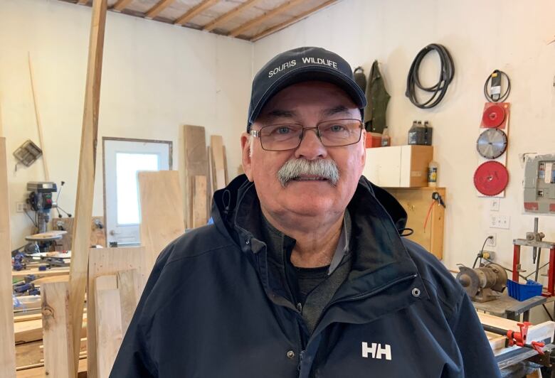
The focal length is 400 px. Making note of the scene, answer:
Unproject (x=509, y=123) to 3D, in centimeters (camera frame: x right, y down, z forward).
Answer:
(186, -52, 321)

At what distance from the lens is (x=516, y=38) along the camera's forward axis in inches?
124

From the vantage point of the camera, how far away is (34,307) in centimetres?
239

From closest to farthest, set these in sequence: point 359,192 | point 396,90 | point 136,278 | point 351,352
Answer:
1. point 351,352
2. point 359,192
3. point 136,278
4. point 396,90

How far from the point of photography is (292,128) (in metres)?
1.03

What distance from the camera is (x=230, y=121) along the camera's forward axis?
604 centimetres

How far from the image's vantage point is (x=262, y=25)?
5633 millimetres

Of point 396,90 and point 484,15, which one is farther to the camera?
point 396,90

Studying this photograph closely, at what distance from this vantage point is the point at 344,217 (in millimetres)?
1137

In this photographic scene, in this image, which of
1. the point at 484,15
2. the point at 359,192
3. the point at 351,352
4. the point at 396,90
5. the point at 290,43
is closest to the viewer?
the point at 351,352

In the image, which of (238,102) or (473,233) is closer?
(473,233)

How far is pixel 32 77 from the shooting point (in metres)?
4.55

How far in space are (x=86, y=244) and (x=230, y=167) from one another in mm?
4271

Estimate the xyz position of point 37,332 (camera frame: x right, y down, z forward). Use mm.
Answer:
(-1268, 761, 2113)

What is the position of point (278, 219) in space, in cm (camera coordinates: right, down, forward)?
(0, 8, 105)

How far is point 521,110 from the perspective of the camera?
123 inches

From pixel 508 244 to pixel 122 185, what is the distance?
4.37 meters

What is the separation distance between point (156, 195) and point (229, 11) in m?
3.58

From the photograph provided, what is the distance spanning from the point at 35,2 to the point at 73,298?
13.9 feet

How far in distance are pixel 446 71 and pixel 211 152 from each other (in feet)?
11.0

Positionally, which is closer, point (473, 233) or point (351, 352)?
point (351, 352)

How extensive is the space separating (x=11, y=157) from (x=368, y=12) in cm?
426

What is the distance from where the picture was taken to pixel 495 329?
1.97m
